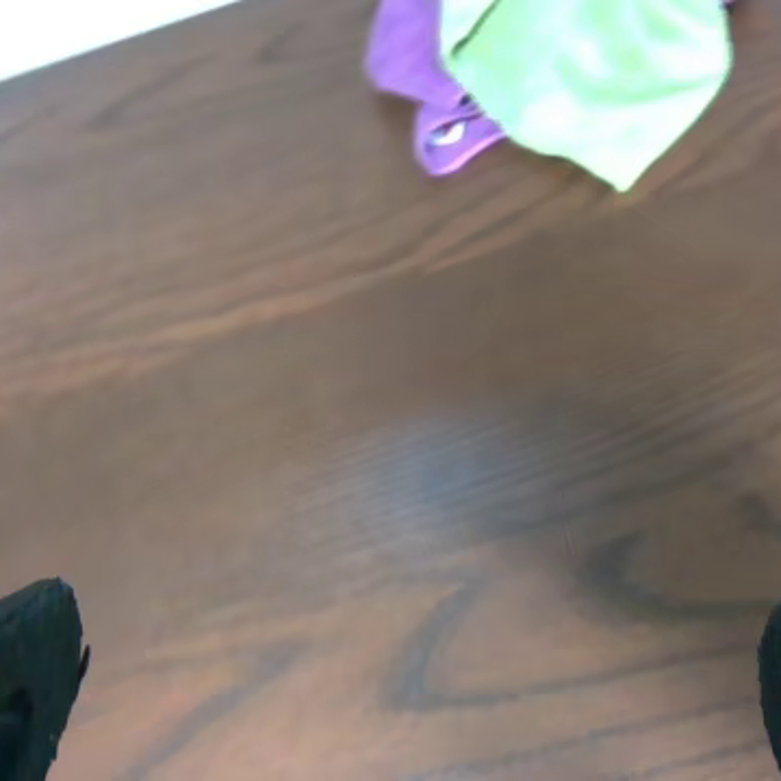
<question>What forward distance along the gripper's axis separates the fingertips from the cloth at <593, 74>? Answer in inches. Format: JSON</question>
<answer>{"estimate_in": 15.4}</answer>
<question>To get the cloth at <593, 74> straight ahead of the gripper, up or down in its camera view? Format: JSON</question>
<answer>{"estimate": "up"}</answer>
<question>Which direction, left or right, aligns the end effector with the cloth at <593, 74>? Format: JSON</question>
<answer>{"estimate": "right"}</answer>
